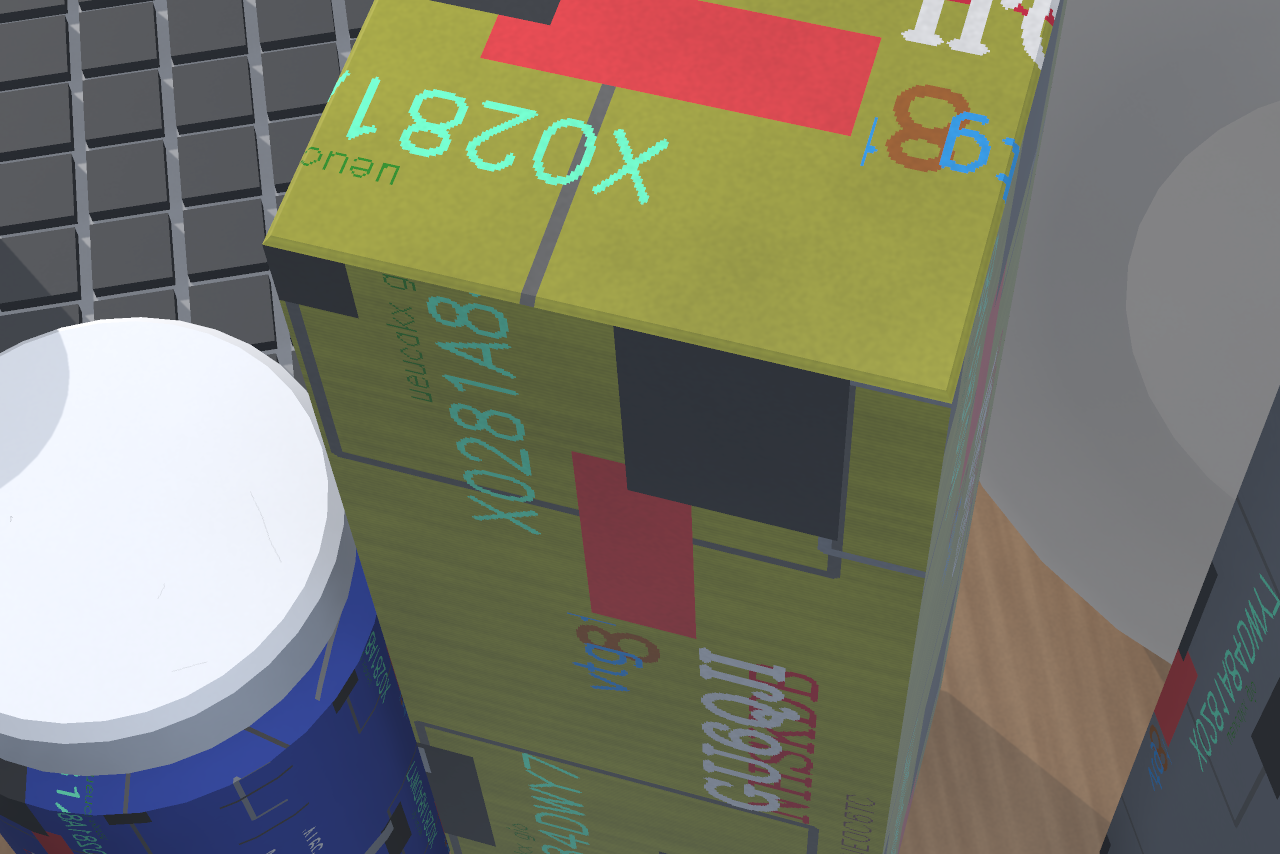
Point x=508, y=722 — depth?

It's 32.5 cm away.

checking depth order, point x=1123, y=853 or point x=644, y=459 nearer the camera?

That's point x=644, y=459.

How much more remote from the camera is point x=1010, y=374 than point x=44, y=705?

14.4 cm, approximately.

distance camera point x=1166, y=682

Somewhere near 34.5 cm.

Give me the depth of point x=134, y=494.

Close to 31.4 cm.

